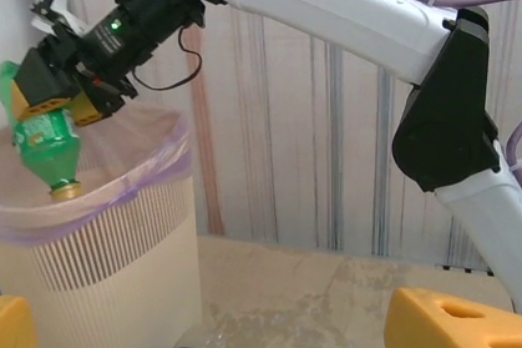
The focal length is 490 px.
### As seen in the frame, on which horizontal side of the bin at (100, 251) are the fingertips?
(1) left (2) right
2

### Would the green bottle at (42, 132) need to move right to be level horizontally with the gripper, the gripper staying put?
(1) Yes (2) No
1

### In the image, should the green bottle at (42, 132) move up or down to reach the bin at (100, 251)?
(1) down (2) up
1

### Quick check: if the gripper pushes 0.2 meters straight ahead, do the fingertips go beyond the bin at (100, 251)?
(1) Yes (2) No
2

